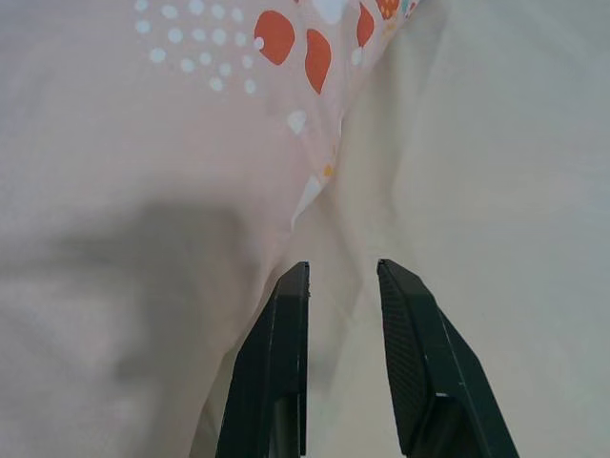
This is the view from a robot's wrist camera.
The range from the camera to the spot at pixel (379, 215) is 28 cm.
Ranking the spot at pixel (241, 375) and the spot at pixel (13, 66) by depth, the farther comes out as the spot at pixel (13, 66).
Seen from the camera, the spot at pixel (164, 363) lies at a depth of 15 cm.
